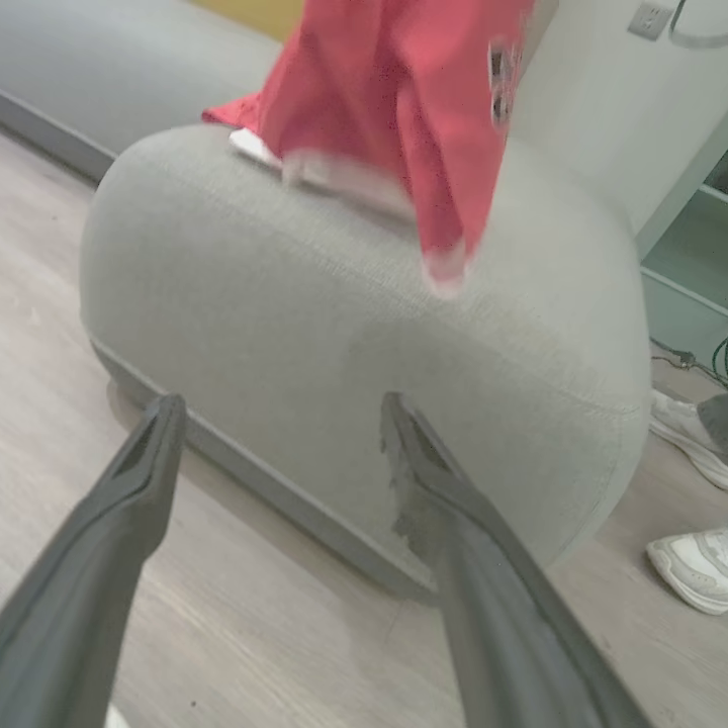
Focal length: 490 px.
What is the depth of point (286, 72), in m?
0.431
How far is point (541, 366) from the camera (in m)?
0.379
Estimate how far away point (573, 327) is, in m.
0.402
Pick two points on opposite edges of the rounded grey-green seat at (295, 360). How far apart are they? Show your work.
True size ~ 56.7 cm
Opposite edges: (95, 349), (650, 381)
Size in pixels = sqrt((650 - 95)**2 + (381 - 349)**2) = 556 px
